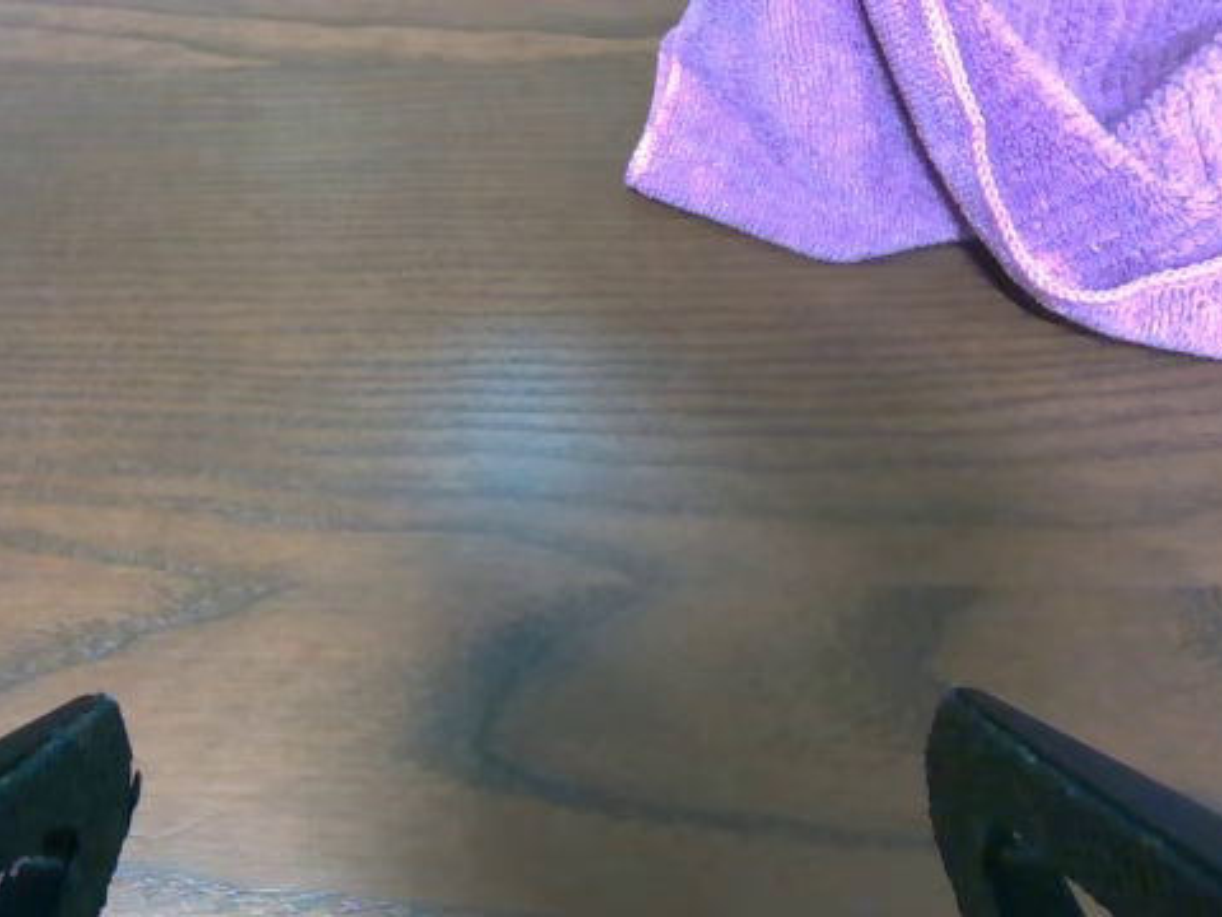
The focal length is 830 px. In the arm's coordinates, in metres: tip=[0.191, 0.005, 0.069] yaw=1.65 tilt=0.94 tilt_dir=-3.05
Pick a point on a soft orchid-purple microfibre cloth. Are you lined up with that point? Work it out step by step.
Soft orchid-purple microfibre cloth: at (1093, 131)
Going straight down, the gripper lands at: (522, 826)
Offset right in the image ≈ 0.136 m
Offset up in the image ≈ 0.150 m
Image right, in the arm's axes = (cos(yaw), sin(yaw)) = (cos(1.65), sin(1.65)) = (-0.079, 0.997)
Image up, in the arm's axes = (-sin(yaw), cos(yaw)) = (-0.997, -0.079)
Move = offset right * image right + offset up * image up = 0.136 * (-0.079, 0.997) + 0.150 * (-0.997, -0.079) = (-0.160, 0.124) m
New position = tip + move = (0.191, 0.005) + (-0.160, 0.124) = (0.031, 0.129) m
Distance to move = sqrt((-0.160)^2 + 0.124^2) = 0.202 m
Lined up (within 0.02 m)? 0.202 >= 0.02, so no
